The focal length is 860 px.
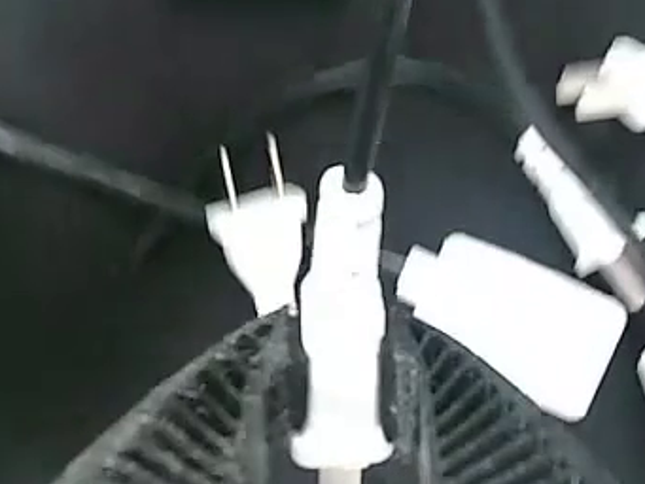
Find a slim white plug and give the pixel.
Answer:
[339,263]

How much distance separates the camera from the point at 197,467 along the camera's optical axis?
10.0 cm

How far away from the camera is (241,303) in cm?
23.5

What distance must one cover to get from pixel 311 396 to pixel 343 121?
4.62 inches

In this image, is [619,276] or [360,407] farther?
[619,276]

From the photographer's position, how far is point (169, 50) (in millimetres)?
230

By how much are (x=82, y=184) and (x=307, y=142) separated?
0.061 meters

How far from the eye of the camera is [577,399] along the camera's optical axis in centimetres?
20.8

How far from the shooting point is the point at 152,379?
0.239 metres

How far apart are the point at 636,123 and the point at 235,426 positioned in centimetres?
15.7

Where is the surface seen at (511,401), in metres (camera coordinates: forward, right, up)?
(0.108, 0.024, -0.020)

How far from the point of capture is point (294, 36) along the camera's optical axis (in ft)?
0.747

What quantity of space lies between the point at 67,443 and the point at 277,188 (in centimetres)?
9.0

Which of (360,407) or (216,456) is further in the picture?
(360,407)

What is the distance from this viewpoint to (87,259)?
237 millimetres

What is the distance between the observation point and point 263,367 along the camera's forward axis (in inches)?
4.63

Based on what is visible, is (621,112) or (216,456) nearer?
(216,456)

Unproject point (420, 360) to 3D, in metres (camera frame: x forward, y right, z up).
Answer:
(0.119, 0.014, -0.017)
